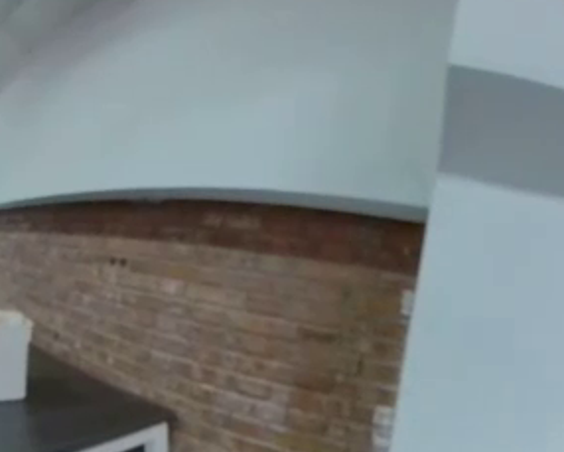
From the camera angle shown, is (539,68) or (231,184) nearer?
(539,68)

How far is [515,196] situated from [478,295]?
0.742 feet

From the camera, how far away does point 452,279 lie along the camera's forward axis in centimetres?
48.1

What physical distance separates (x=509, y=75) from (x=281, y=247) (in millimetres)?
688

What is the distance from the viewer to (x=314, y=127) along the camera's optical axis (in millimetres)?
805

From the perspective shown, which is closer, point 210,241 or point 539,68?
point 539,68

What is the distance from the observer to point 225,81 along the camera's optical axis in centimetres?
102.6

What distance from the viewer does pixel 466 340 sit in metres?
0.429

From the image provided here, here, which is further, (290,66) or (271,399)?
(290,66)

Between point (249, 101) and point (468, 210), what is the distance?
70.0 centimetres

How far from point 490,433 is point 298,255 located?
651mm

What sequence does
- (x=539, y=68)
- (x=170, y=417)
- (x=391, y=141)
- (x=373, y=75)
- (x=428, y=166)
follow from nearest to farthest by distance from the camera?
(x=539, y=68) < (x=428, y=166) < (x=391, y=141) < (x=373, y=75) < (x=170, y=417)

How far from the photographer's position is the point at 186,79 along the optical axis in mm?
1130

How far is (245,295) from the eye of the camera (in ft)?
2.915

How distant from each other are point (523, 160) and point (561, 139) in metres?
0.085

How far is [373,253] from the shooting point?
757mm

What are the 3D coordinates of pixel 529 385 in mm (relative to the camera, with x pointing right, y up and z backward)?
(419, -272, -342)

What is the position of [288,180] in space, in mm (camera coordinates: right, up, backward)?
(15, 110, -777)

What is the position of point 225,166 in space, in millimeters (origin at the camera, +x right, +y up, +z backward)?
(-152, 159, -884)

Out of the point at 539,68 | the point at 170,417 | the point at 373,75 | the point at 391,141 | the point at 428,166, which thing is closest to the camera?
the point at 539,68

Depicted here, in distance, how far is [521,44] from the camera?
435 millimetres

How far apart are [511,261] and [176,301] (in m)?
0.961

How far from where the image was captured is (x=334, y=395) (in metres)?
0.677
